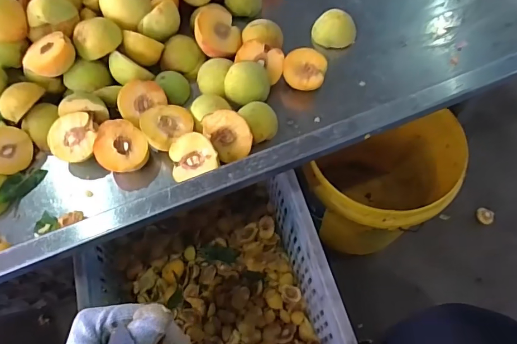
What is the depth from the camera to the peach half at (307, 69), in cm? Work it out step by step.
Opposite edges: (282, 69), (327, 69)
Actual size parallel to the image plane ≈ 6.1 cm
Size in pixels = 327 − 282 = 45 px
Focal length ≈ 400 px
Distance = focal length × actual size ÷ size in pixels = 400 × 6.1 ÷ 45 = 54.2 cm
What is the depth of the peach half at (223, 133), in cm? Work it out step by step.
Opposite edges: (214, 111), (244, 157)
Actual size parallel to the image plane ≈ 6.9 cm
Size in pixels = √((244 − 214)² + (157 − 111)²) = 55 px
Distance = focal length × actual size ÷ size in pixels = 400 × 6.9 ÷ 55 = 50.2 cm
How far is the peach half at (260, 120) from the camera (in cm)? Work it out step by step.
Opposite edges: (251, 102), (271, 139)
Actual size parallel to the image plane ≈ 5.5 cm
Size in pixels = √((271 − 251)² + (139 − 102)²) = 42 px
Distance = focal length × actual size ÷ size in pixels = 400 × 5.5 ÷ 42 = 52.4 cm
